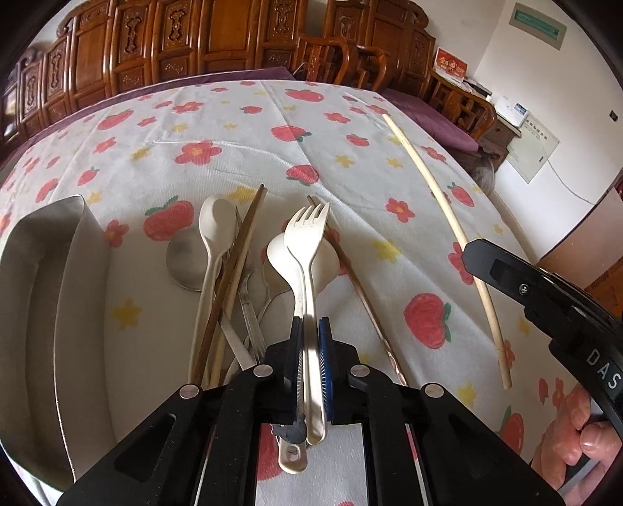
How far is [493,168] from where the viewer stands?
1193mm

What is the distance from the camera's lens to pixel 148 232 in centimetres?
17.1

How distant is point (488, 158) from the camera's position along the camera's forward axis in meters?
1.144

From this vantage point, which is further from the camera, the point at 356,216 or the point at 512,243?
the point at 512,243

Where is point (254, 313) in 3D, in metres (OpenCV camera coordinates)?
(-0.038, 0.033, 0.156)

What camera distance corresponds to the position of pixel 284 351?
9.5 centimetres

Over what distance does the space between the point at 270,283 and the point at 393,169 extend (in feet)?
0.767

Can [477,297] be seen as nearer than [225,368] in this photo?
No

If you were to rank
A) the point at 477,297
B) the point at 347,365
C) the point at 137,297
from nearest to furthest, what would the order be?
the point at 347,365 → the point at 137,297 → the point at 477,297

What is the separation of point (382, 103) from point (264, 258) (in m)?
0.523

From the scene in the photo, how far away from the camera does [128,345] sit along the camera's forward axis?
4.83 inches

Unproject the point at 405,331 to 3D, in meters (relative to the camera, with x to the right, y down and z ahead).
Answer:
(0.073, 0.051, 0.171)

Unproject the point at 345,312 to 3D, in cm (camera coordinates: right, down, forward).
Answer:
(2.5, 3.5, 17.0)

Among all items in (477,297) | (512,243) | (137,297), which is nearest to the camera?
(137,297)

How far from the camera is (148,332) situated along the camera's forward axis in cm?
13.2

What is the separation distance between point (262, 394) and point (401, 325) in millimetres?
133

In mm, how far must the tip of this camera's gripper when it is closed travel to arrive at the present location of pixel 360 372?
56

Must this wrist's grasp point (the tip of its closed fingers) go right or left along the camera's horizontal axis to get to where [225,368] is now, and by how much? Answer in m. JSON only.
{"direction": "left", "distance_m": 0.053}

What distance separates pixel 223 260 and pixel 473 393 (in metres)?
0.230

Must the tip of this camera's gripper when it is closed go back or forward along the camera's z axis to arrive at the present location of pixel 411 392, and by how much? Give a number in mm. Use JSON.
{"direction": "back", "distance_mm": 59}

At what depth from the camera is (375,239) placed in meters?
0.214

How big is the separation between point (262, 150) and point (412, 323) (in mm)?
243

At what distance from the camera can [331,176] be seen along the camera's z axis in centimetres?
25.1

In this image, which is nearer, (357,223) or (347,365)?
(347,365)

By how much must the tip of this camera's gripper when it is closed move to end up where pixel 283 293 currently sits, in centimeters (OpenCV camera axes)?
(-1.9, -1.5, 3.8)

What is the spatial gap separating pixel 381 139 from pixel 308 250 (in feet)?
0.960

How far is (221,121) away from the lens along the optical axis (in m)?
0.284
